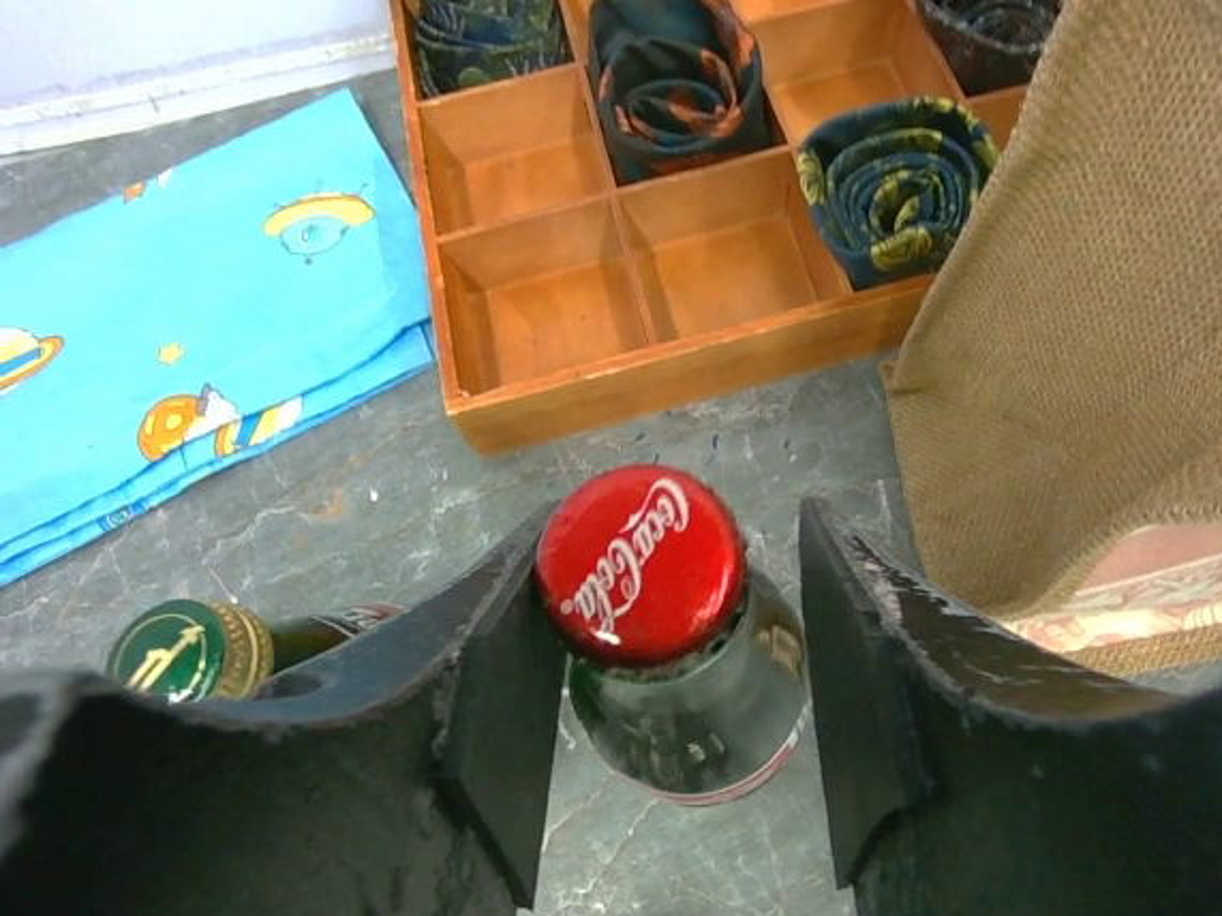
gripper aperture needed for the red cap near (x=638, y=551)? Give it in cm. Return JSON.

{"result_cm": 2.9}

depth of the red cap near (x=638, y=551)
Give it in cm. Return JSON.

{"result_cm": 11.8}

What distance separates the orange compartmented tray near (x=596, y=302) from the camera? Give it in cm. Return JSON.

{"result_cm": 40.3}

